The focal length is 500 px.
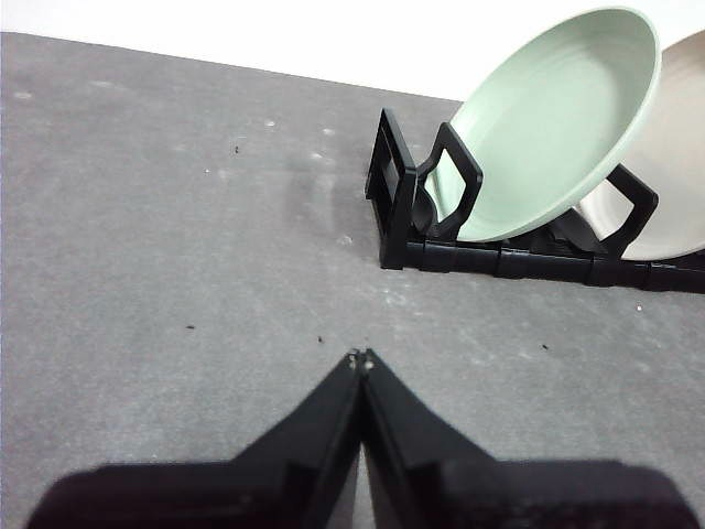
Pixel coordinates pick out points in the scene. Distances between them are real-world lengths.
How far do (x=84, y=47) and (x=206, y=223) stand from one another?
43.0 cm

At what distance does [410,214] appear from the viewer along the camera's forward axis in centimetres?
34.8

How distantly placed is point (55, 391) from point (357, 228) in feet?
0.775

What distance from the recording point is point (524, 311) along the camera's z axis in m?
0.354

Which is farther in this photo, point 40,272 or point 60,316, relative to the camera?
point 40,272

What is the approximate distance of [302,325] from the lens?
0.989 feet

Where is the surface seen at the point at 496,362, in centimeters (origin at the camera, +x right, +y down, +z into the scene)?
(8.3, 6.0, 30.7)

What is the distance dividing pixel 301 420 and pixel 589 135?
0.325 m

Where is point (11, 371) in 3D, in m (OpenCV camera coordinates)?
(-0.167, 0.051, 0.240)

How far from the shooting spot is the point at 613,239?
1.290 ft

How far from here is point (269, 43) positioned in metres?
0.686

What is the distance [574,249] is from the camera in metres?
0.406

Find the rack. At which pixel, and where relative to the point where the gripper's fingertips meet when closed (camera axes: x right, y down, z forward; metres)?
(501,259), offset (0.107, -0.031, 0.245)

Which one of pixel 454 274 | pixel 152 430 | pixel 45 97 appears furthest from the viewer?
pixel 45 97

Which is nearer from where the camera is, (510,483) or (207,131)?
(510,483)

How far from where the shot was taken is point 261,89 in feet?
2.064

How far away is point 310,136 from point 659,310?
365 millimetres

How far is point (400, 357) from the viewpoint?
29.5 centimetres
